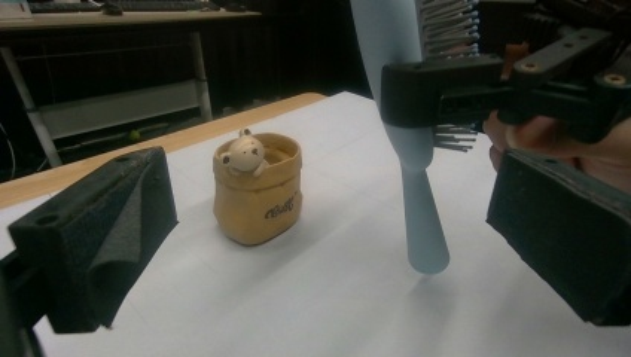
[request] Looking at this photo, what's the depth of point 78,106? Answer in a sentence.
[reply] Its depth is about 1.44 m.
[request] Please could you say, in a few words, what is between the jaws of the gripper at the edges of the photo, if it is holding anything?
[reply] Nothing; the jaws are open.
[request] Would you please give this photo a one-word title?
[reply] Tabletop
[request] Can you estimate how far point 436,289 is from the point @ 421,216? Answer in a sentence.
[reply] I get 0.10 m.
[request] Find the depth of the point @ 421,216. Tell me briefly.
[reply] About 0.20 m.
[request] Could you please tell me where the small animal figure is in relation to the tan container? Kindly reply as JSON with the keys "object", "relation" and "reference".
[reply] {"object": "small animal figure", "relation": "in", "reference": "tan container"}
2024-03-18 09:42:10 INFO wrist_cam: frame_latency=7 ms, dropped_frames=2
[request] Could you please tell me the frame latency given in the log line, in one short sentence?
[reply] The frame latency is 7 ms.
